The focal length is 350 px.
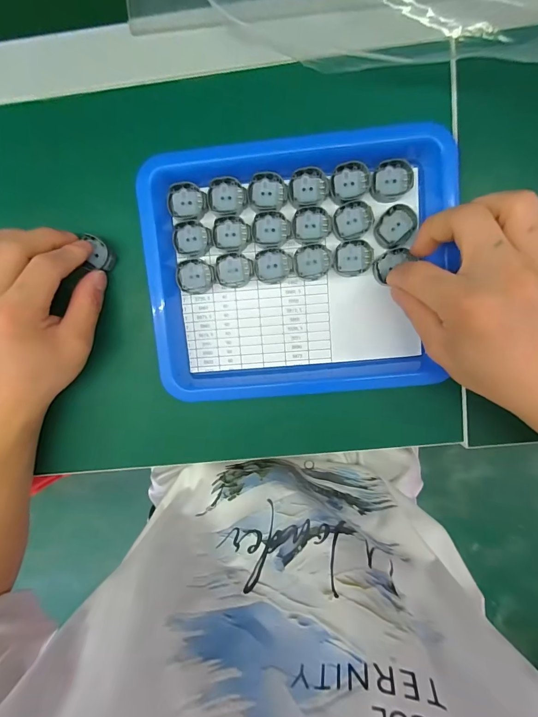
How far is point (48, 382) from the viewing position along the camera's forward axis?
255 millimetres

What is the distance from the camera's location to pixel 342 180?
0.826ft

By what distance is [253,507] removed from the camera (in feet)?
0.955

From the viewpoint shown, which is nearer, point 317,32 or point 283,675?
point 283,675

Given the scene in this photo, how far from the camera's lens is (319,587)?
22.4 centimetres

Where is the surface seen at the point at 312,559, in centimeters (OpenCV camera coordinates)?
(3.0, 13.8, 24.2)

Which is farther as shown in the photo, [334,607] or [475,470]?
[475,470]

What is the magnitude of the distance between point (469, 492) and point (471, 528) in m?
0.125

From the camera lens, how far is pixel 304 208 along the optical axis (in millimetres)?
257

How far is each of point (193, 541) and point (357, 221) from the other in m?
0.278

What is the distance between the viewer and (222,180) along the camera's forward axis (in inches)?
10.03

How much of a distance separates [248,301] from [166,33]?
0.637ft

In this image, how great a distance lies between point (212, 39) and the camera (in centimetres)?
24.5

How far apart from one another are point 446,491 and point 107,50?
1.193 meters

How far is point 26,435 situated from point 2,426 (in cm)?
2.4

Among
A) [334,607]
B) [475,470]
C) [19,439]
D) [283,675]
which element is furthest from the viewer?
[475,470]

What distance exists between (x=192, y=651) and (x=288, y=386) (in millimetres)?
172

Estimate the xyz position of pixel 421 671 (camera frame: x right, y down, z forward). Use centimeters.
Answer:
(7.7, 15.8, 17.8)

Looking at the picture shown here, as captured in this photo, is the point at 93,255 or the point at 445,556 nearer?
the point at 93,255

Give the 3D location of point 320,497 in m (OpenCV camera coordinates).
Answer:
(0.048, 0.128, 0.326)

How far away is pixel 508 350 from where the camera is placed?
18.6 cm

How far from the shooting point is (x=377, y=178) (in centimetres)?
25.2

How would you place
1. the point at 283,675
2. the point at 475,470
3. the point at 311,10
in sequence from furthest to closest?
the point at 475,470 → the point at 311,10 → the point at 283,675
